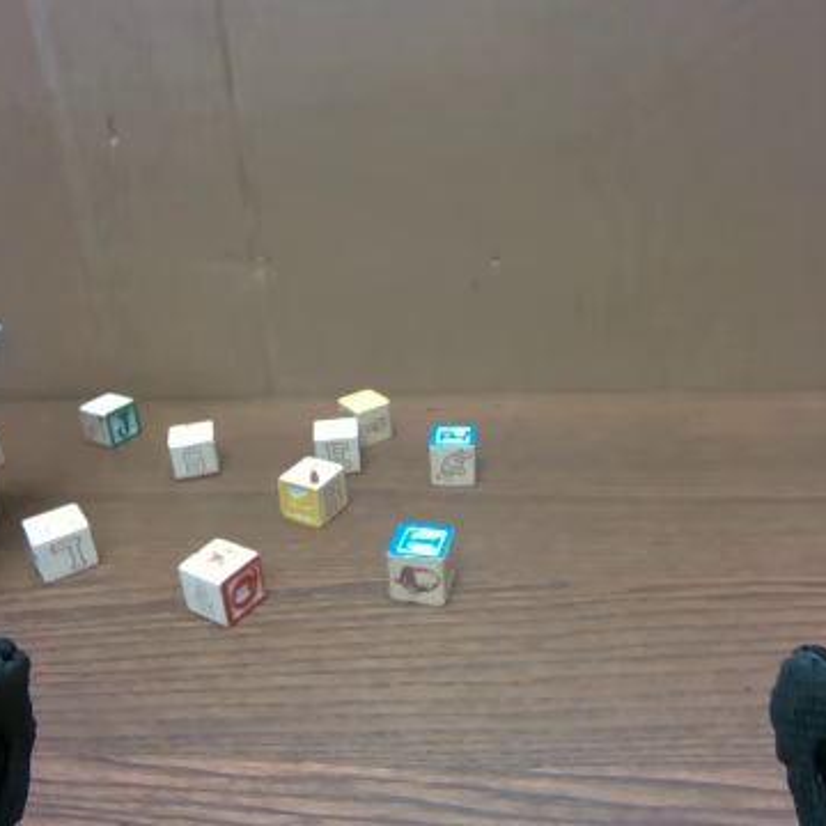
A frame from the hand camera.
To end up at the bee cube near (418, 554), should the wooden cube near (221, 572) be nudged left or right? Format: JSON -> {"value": "right"}
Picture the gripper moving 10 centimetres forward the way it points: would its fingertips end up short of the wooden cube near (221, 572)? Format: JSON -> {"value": true}
